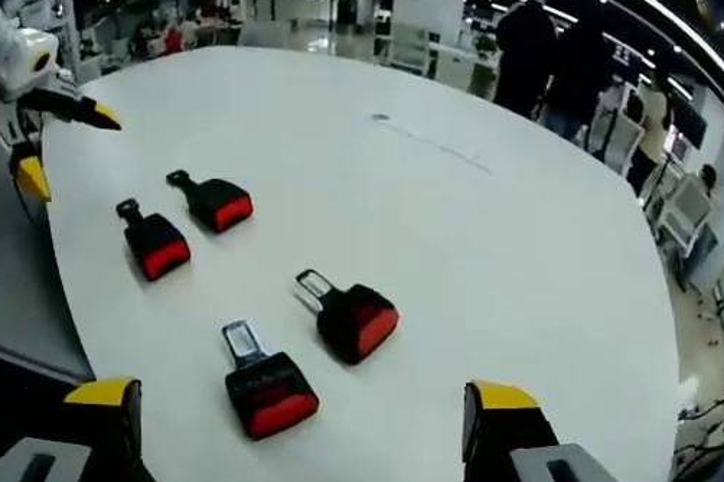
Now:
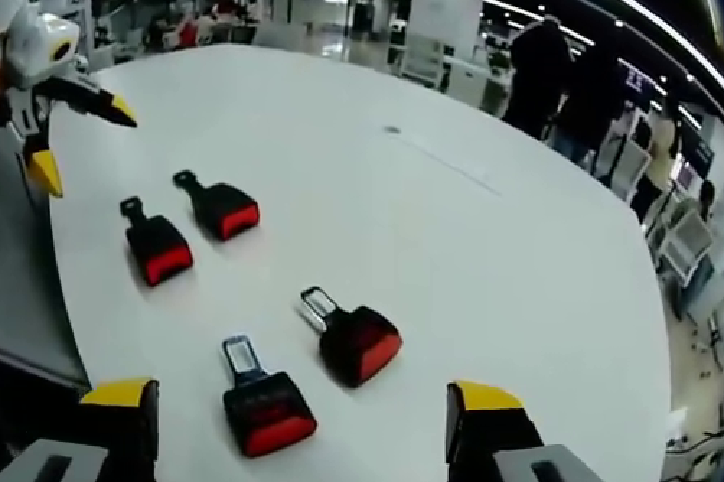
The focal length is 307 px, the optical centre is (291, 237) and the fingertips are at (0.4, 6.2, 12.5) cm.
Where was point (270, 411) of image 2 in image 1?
[272, 391]
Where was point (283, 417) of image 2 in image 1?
[285, 397]
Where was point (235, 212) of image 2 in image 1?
[228, 205]
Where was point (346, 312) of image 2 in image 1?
[342, 291]
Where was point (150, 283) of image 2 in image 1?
[150, 278]
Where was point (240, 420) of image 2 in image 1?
[243, 402]
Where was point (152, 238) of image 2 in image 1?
[149, 236]
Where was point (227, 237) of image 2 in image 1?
[221, 229]
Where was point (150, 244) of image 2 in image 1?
[148, 241]
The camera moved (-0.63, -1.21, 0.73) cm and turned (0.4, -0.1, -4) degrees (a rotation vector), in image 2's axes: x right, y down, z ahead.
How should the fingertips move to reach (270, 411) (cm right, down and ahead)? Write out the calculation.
Same point in image 1: (272, 391)
Lens distortion: too large to triangulate
Depth by eye ≈ 17.2 cm
Right of the camera ≈ -1.3 cm
Down from the camera ≈ 11.0 cm
Offset = (right, down, depth) − fingertips = (-1.3, 11.0, 17.2) − (0.4, 6.2, 12.5) = (-1.7, 4.8, 4.7) cm
Between the fingers? no
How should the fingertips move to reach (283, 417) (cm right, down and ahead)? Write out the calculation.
Same point in image 1: (285, 397)
Lens distortion: too large to triangulate
Depth by eye ≈ 17.0 cm
Right of the camera ≈ -0.5 cm
Down from the camera ≈ 11.4 cm
Offset = (right, down, depth) − fingertips = (-0.5, 11.4, 17.0) − (0.4, 6.2, 12.5) = (-0.9, 5.2, 4.5) cm
Between the fingers? no
